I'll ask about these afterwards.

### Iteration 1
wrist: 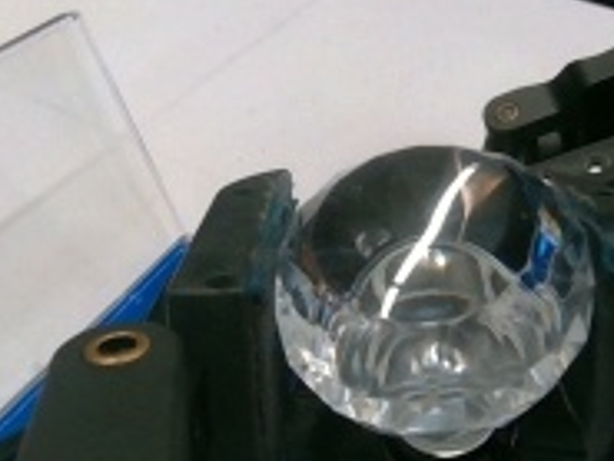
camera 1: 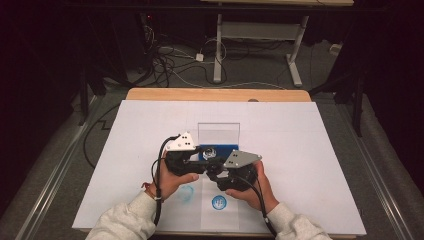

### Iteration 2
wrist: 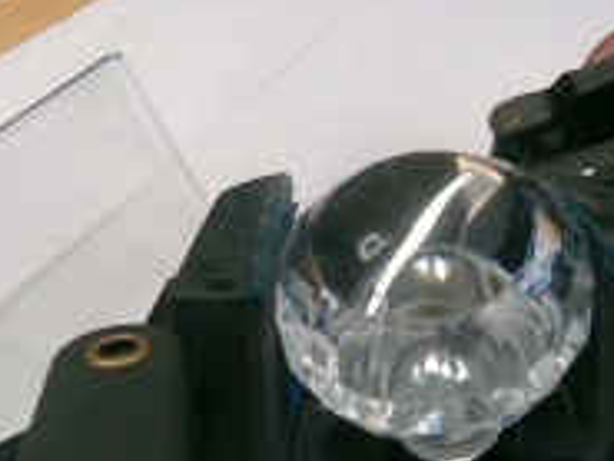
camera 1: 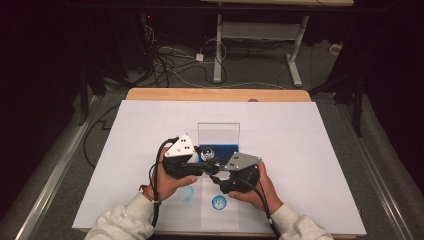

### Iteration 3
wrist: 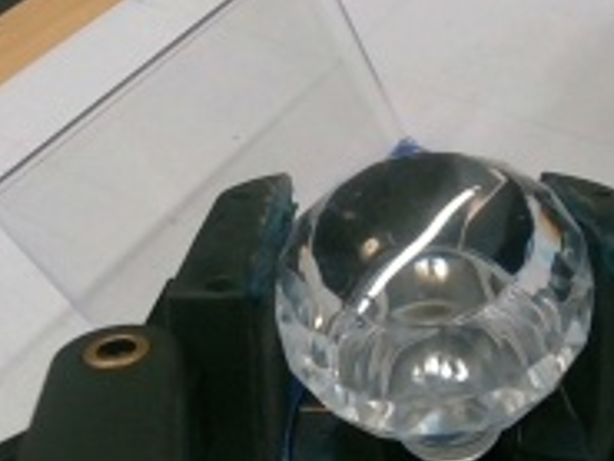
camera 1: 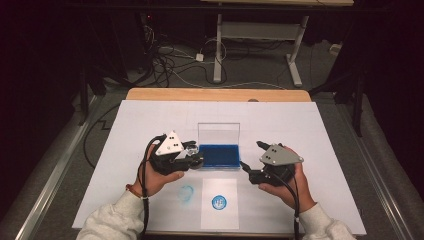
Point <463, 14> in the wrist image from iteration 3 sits 37.1 cm from the camera.
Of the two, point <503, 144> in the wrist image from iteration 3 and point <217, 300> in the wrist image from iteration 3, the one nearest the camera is point <217, 300> in the wrist image from iteration 3.
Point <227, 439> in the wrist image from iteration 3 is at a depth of 8.7 cm.
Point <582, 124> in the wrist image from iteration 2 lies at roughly 16.7 cm from the camera.
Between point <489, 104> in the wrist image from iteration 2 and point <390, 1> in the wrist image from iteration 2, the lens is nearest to point <489, 104> in the wrist image from iteration 2.
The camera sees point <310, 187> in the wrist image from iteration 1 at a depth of 31.3 cm.
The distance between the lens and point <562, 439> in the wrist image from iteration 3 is 9.6 cm.
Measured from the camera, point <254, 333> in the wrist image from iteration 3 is 8.3 cm away.
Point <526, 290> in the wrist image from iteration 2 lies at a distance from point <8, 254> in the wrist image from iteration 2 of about 18.1 cm.
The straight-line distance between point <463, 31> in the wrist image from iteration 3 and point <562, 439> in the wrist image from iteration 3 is 29.7 cm.
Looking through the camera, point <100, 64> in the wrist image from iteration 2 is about 24.0 cm away.
